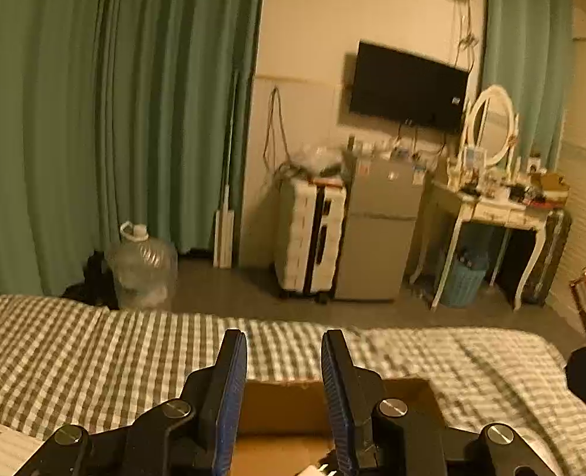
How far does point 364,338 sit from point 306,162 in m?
1.351

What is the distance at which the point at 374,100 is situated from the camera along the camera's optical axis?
190.1 cm

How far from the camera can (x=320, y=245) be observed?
5.891ft

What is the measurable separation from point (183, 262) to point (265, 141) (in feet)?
2.978

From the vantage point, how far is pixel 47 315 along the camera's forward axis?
463 mm

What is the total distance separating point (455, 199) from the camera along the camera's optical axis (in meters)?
1.799

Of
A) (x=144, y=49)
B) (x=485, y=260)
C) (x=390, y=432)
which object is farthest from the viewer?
(x=485, y=260)

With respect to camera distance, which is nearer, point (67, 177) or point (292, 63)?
point (67, 177)

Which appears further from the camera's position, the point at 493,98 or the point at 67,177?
the point at 493,98

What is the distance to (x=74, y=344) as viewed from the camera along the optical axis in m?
0.426

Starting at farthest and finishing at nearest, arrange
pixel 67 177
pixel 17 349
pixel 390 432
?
pixel 67 177, pixel 17 349, pixel 390 432

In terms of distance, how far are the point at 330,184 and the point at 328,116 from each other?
1.653 feet

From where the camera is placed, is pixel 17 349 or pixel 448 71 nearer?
pixel 17 349

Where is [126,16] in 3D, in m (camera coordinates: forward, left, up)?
(1.648, 0.951, 1.298)

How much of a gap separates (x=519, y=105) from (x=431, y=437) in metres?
2.564

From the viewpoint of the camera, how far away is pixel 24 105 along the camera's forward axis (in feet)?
3.486

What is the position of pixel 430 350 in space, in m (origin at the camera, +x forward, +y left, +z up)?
(0.549, -0.229, -0.185)

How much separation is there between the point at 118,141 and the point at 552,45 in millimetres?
3005

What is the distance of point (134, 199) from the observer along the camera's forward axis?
2.056 metres

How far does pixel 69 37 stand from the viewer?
1292 millimetres

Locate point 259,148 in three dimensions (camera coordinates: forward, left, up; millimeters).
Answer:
(2018, 191, 511)

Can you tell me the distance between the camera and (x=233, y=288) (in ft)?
6.507

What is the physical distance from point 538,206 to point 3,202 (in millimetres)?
2654
